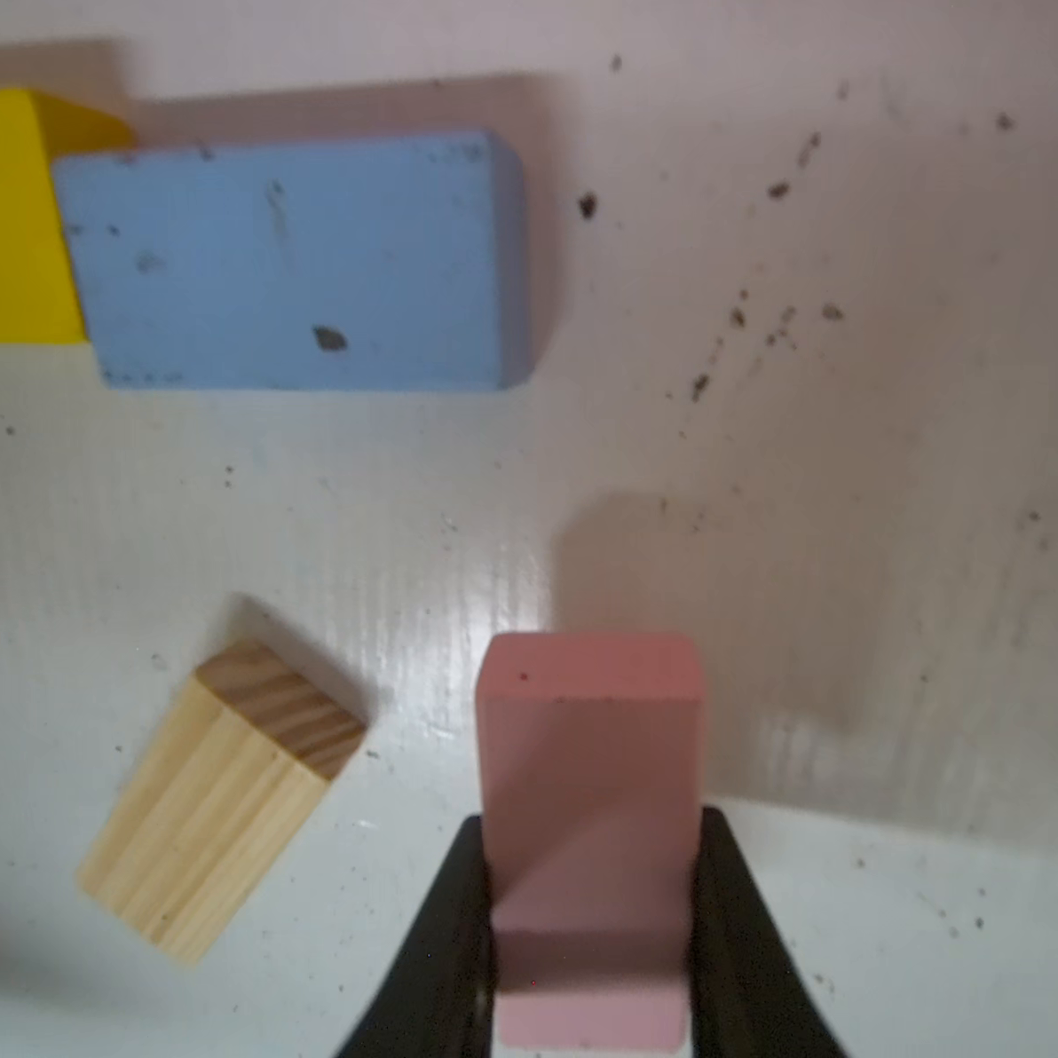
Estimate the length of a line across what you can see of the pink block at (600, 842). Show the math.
Real size: about 2.8 cm
Edge pixels: (485, 842), (698, 842)
Apparent size = 698 - 485 = 213 px
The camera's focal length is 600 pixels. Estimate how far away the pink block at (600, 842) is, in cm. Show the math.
Distance = focal length * real size / apparent size = 600 * 2.8 / 213 = 7.9 cm
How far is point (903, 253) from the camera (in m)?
0.081
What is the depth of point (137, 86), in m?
0.088
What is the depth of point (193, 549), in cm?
10.7
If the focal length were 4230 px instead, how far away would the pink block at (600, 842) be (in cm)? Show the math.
Distance = focal length * real size / apparent size = 4230 * 2.8 / 213 = 55.6 cm
